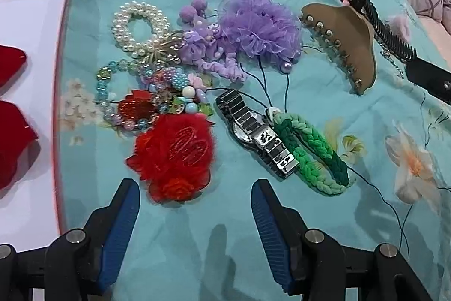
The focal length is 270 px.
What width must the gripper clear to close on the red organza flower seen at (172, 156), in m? 0.057 m
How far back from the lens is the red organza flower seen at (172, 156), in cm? 16.3 cm
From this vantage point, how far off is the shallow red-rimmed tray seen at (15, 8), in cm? 19.3 cm
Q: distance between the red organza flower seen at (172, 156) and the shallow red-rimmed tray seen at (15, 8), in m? 0.203 m
